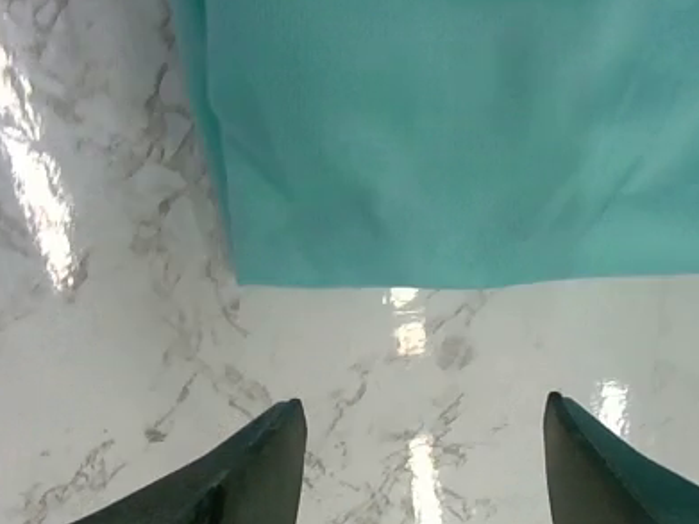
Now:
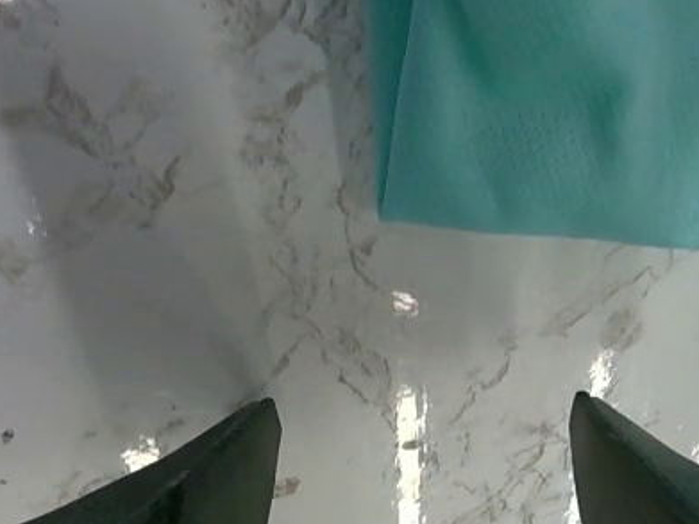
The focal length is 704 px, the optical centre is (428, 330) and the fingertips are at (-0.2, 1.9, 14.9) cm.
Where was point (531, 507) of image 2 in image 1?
[411, 501]
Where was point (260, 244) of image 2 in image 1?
[154, 308]
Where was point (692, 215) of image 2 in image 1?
[469, 265]
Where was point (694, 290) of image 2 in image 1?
[510, 319]
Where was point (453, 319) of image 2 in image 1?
[311, 352]
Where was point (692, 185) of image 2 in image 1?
[459, 244]
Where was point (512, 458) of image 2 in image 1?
[385, 460]
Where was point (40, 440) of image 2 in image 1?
[8, 460]
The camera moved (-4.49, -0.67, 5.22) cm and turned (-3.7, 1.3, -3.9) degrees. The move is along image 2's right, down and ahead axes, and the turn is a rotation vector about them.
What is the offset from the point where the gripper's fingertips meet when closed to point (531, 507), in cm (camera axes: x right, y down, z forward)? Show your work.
Match in image 1: (411, 501)
Lens distortion: small
Without the rotation = (411, 501) rotated by (3.7, -1.3, 3.9) degrees = (385, 452)
Shift in x = 385 - 531 = -146 px
Pixels from centre = 385 - 428 = -43 px
Depth = (focal length * move right - pixels from centre * move ahead) / shift = (704 * (-4.49) - (-43) * 5.22) / (-146) = (-3160.96 - (-224.46)) / (-146) = -2936.5 / (-146) = 20.1 cm
Right of the camera = (x - centre x) * depth / focal length = (531 - 428) * 20.1 / 704 = 2.9 cm
Down from the camera = (y - centre y) * depth / focal length = (507 - 330) * 20.1 / 704 = 5.1 cm
From the fingertips = (right, down, depth) - fingertips = (2.9, 5.1, 20.1) - (-0.2, 1.9, 14.9) = (3.1, 3.2, 5.2) cm
Between the fingers? no
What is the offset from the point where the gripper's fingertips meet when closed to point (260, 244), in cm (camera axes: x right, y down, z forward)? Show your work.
Match in image 1: (154, 308)
Lens distortion: small
Without the rotation = (154, 308) rotated by (3.7, -1.3, 3.9) degrees = (138, 243)
Shift in x = 138 - 260 = -122 px
Pixels from centre = 138 - 428 = -290 px
Depth = (focal length * move right - pixels from centre * move ahead) / shift = (704 * (-4.49) - (-290) * 5.22) / (-122) = (-3160.96 - (-1513.8)) / (-122) = -1647.16 / (-122) = 13.5 cm
Right of the camera = (x - centre x) * depth / focal length = (260 - 428) * 13.5 / 704 = -3.2 cm
Down from the camera = (y - centre y) * depth / focal length = (244 - 330) * 13.5 / 704 = -1.6 cm
From the fingertips = (right, down, depth) - fingertips = (-3.2, -1.6, 13.5) - (-0.2, 1.9, 14.9) = (-3.0, -3.5, -1.4) cm
Between the fingers? no
